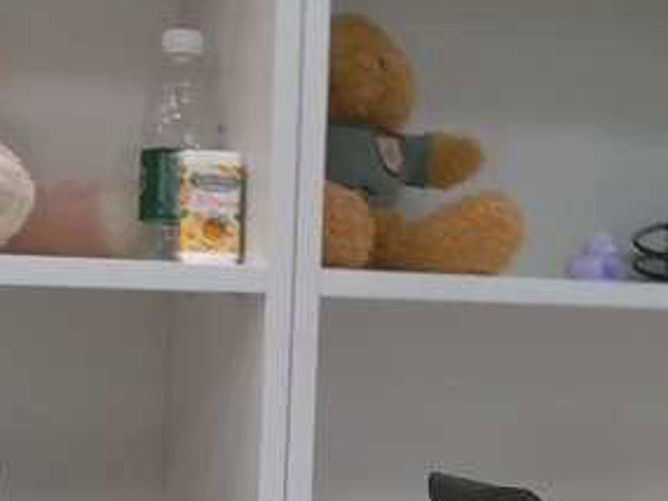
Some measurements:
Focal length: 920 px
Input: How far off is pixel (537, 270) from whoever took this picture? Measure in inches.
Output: 39.0 inches
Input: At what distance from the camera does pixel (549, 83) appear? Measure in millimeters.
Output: 999 millimeters
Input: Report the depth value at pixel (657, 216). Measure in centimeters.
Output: 105.6 centimeters
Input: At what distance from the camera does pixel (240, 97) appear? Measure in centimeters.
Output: 67.4 centimeters
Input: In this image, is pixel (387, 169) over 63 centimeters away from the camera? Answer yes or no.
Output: Yes
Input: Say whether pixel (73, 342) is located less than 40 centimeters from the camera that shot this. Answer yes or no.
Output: No
